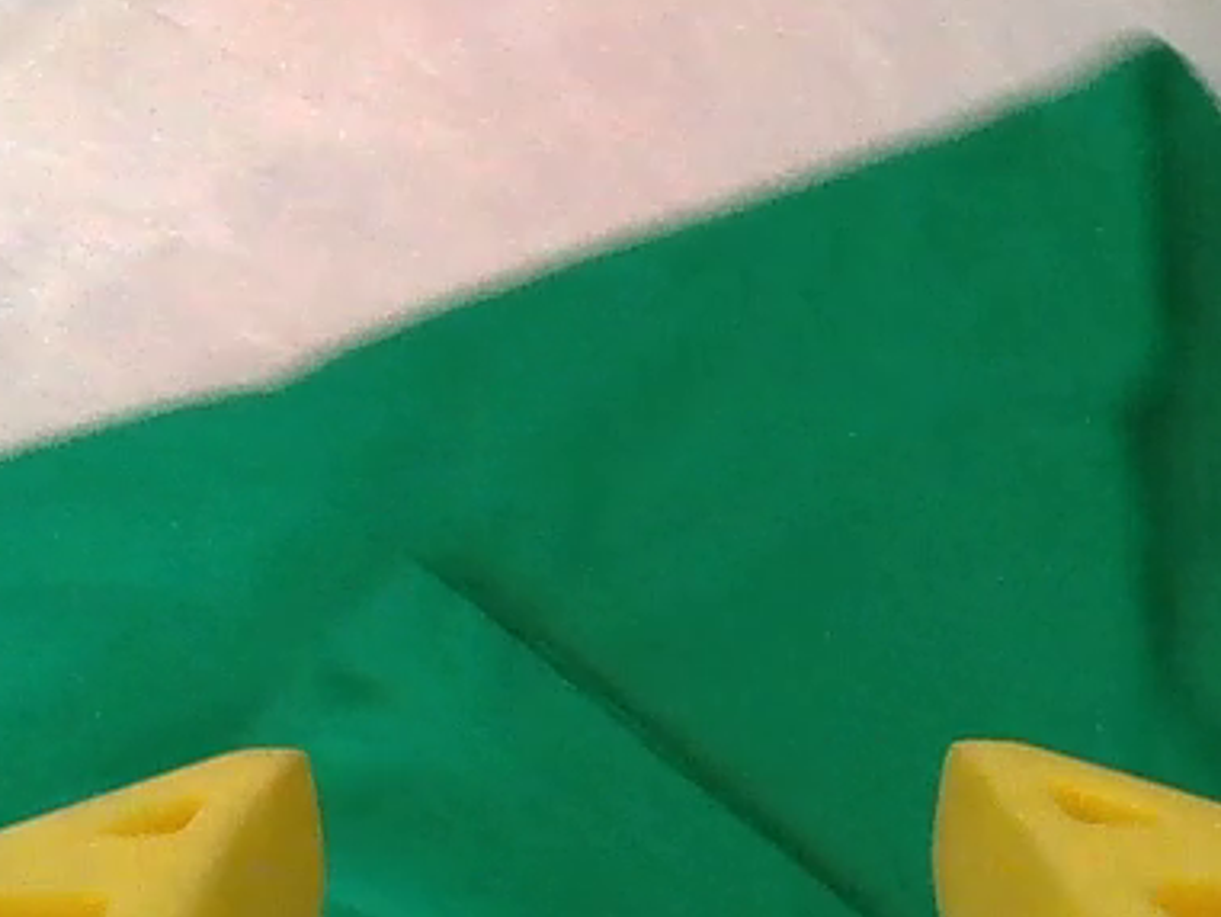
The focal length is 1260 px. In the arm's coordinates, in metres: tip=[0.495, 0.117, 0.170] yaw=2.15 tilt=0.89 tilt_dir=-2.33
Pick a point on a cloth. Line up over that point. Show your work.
Cloth: at (812, 495)
Where the gripper would land: (850, 844)
Error right in the picture: about -0.002 m
Error up in the picture: about 0.063 m
Picture right, in the arm's axes = (cos(yaw), sin(yaw)) = (cos(2.15), sin(2.15)) = (-0.547, 0.837)
Picture up, in the arm's axes = (-sin(yaw), cos(yaw)) = (-0.837, -0.547)
Move = error right * picture right + error up * picture up = -0.002 * (-0.547, 0.837) + 0.063 * (-0.837, -0.547) = (-0.052, -0.036) m
Goal = tip + move = (0.495, 0.117) + (-0.052, -0.036) = (0.443, 0.081) m
Length of the move = sqrt((-0.052)^2 + (-0.036)^2) = 0.063 m
Lined up already (within 0.02 m)? 0.063 >= 0.02, so no
